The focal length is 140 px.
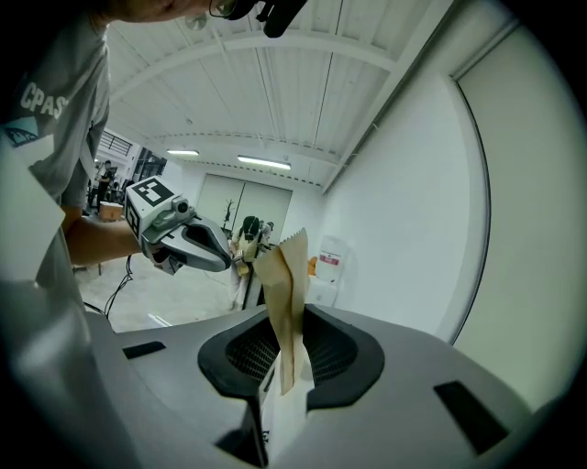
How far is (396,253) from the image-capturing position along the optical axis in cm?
67.2

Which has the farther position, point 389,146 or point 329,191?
point 329,191

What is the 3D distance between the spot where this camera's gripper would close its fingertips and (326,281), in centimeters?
134.0

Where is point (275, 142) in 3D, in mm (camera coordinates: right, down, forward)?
(-360, -1741, 2352)

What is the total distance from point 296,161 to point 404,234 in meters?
2.970

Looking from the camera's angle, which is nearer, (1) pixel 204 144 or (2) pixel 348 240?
(2) pixel 348 240

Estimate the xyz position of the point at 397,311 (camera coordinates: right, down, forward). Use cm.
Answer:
(49.3, 37.6, 51.9)

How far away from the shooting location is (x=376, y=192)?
109.2cm

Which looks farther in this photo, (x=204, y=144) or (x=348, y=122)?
(x=204, y=144)

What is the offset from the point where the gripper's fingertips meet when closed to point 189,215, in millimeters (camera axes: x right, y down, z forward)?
(-175, -84, 99)

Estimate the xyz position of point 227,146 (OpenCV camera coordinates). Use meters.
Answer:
(-1.452, -1.911, 2.557)

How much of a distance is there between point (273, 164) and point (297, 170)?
0.999m

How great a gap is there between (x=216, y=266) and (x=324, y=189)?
396.2cm

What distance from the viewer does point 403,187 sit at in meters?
0.725

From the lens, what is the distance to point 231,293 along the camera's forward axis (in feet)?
5.460

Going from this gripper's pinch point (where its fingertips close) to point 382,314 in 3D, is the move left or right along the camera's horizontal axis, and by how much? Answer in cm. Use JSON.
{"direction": "right", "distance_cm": 48.9}

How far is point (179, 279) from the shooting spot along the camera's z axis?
178.7cm

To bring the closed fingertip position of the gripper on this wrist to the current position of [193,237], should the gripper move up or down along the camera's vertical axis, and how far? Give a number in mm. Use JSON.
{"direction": "up", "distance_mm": 46}

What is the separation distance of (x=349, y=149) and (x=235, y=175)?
12.376 feet

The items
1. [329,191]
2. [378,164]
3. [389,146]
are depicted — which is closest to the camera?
[389,146]

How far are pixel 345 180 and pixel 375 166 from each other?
1179 mm

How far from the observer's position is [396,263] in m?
0.648

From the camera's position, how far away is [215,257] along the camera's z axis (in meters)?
0.180

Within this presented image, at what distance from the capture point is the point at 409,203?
64.4cm

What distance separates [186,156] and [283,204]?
3876mm

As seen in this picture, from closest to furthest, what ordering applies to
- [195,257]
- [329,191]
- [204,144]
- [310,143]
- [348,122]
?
1. [195,257]
2. [348,122]
3. [310,143]
4. [204,144]
5. [329,191]

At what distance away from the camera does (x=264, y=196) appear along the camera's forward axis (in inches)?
167.12
